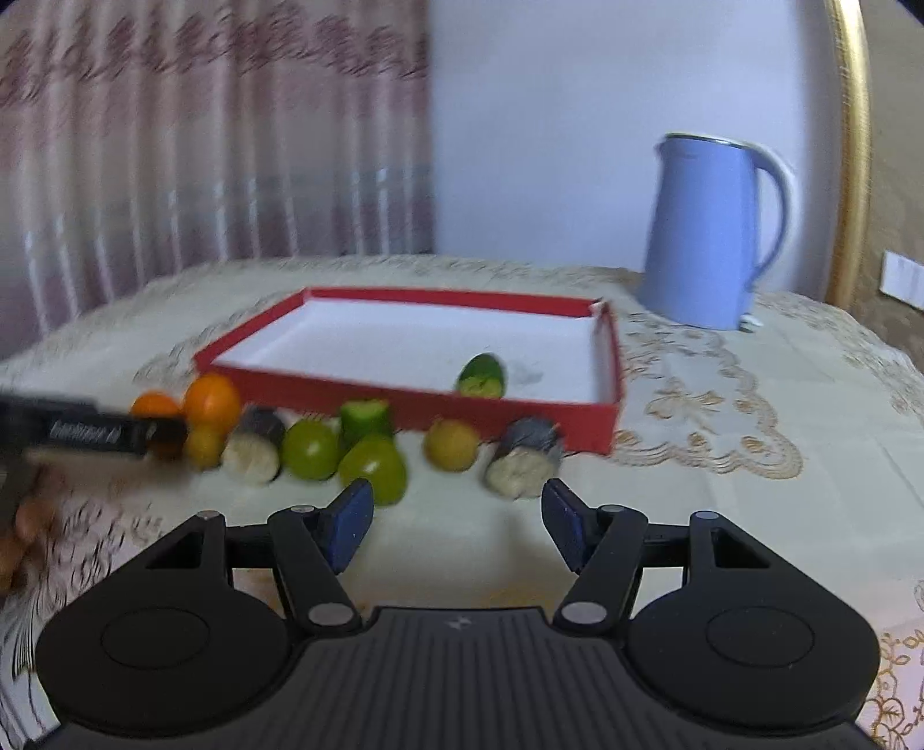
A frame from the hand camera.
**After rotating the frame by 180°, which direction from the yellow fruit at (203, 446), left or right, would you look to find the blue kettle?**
left

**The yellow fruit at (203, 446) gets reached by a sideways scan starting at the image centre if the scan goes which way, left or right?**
left

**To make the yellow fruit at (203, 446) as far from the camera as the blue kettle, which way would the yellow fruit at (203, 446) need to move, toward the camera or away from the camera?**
away from the camera

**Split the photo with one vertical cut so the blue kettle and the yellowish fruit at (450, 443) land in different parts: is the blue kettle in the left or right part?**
right

